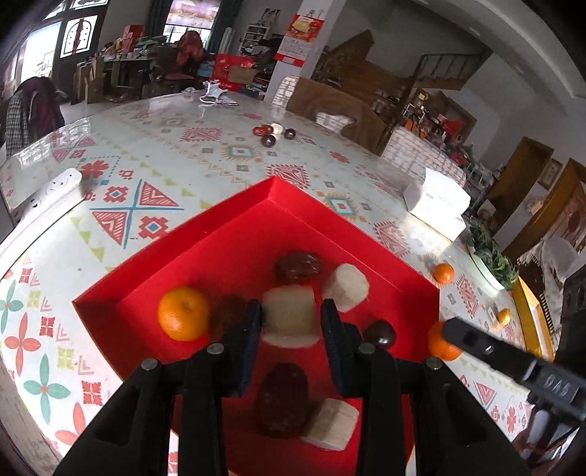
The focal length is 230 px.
I'd like the distance from the camera to the spot at <246, 401>.
a. 11.4 centimetres
b. 22.0 centimetres
=> a. 11.4 centimetres
Depth to the white chunk at <289, 320>, please.
a. 7.8 centimetres
b. 11.3 centimetres
=> b. 11.3 centimetres
Find the distance between the spot at <149, 274> and the camera.
a. 14.3 centimetres
b. 23.3 centimetres
=> a. 14.3 centimetres
